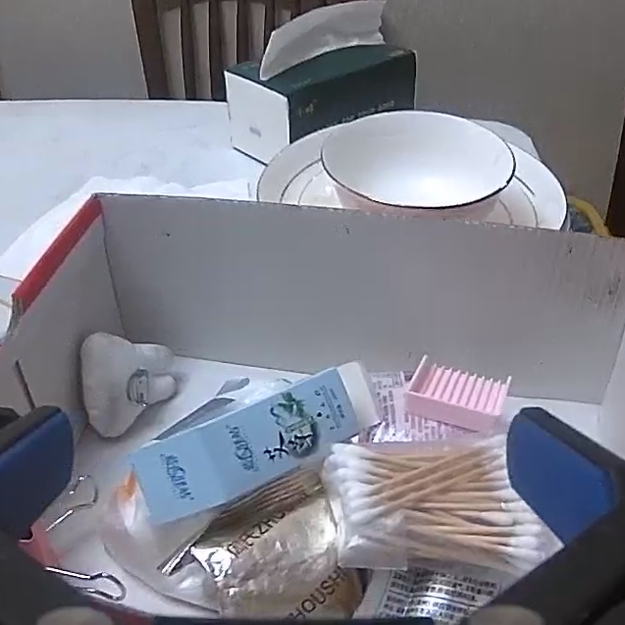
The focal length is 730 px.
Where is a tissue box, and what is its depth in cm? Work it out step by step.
Location: (355, 81)
Edges: (230, 116), (414, 87)
Size in pixels = √((414 - 230)² + (116 - 87)²) = 186 px
Actual size ≈ 16.3 cm
Distance from the camera = focal length × actual size / size in pixels = 730 × 16.3 / 186 = 64.0 cm
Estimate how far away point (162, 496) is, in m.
0.255
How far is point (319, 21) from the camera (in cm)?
58.1
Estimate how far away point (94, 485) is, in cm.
34.2
